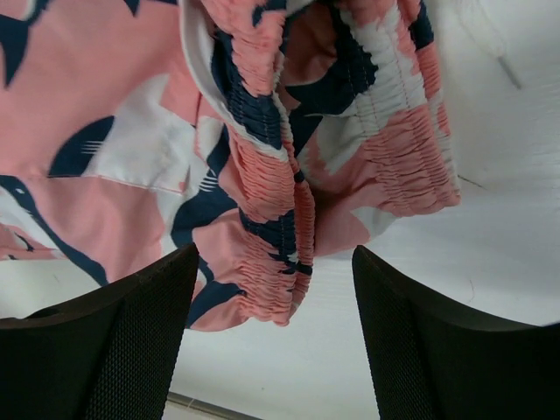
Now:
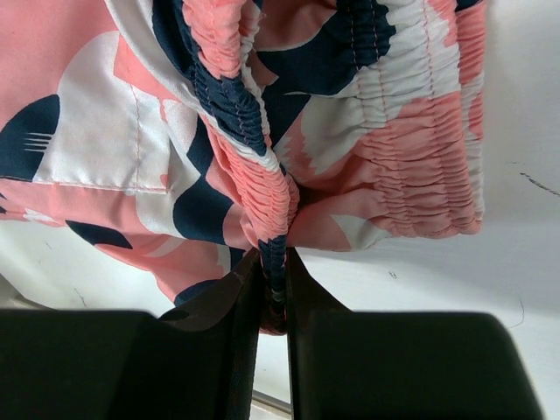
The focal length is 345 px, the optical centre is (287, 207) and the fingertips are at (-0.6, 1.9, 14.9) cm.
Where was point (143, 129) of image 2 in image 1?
[172, 146]
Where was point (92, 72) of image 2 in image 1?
[142, 102]
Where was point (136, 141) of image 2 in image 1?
[164, 154]
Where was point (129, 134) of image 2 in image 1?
[160, 148]
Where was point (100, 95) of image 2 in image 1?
[144, 119]
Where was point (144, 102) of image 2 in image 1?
[177, 127]
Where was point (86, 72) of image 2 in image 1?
[138, 101]
